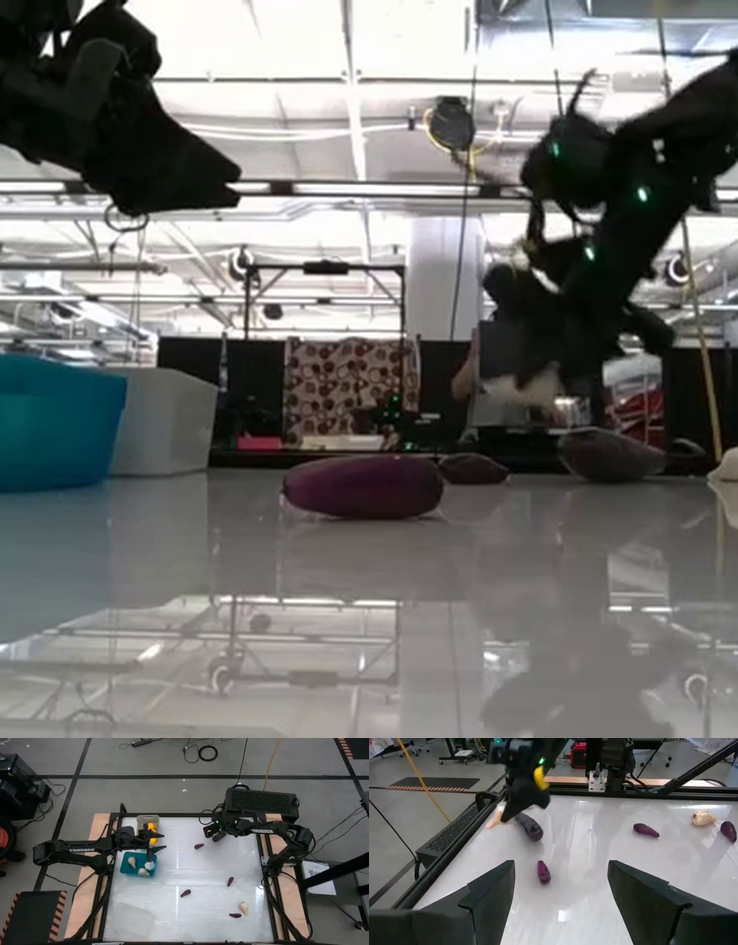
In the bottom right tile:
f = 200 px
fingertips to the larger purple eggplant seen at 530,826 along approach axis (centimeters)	34.2
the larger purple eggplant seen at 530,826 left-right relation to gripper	left
